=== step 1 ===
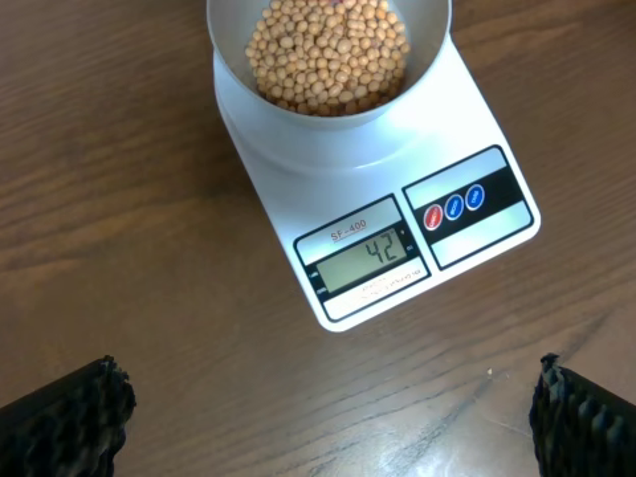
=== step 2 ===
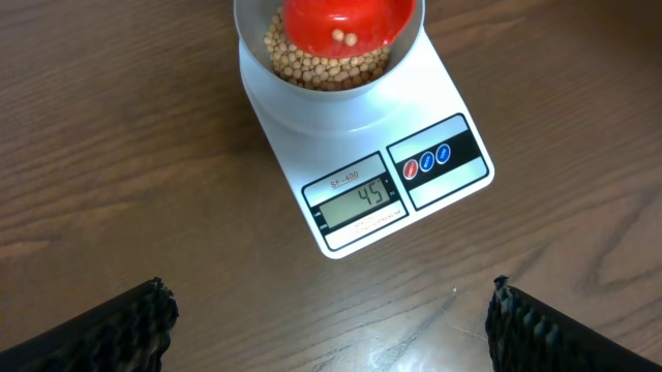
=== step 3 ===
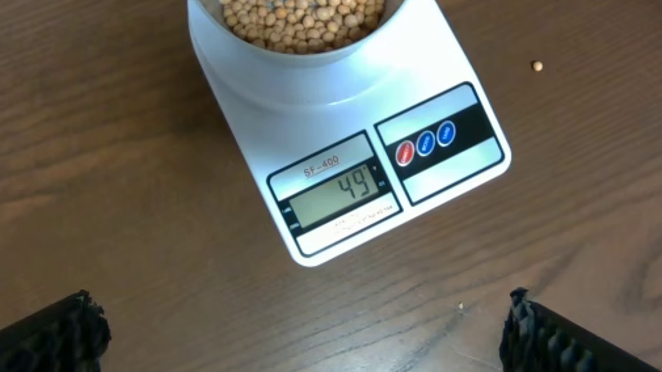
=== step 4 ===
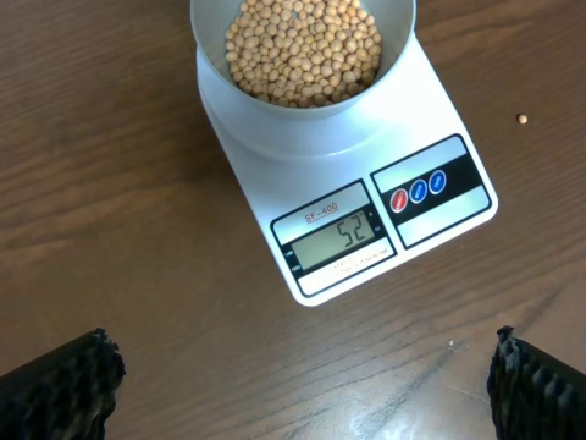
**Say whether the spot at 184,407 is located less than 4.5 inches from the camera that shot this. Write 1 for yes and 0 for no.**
0

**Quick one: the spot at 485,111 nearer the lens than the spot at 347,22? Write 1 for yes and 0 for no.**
0

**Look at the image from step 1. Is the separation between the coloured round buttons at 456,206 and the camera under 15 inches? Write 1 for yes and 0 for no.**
1

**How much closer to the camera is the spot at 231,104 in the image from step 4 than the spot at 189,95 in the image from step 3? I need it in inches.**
1.5 inches

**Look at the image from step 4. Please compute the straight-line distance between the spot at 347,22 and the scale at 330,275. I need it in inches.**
6.3 inches

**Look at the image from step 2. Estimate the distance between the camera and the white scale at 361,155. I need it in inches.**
10.2 inches

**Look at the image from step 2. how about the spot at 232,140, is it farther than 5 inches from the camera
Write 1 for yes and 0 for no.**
1

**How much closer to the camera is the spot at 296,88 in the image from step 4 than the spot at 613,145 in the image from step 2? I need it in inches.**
1.9 inches

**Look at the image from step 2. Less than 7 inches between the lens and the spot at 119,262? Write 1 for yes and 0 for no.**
0

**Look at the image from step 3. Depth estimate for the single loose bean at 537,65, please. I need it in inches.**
11.6 inches

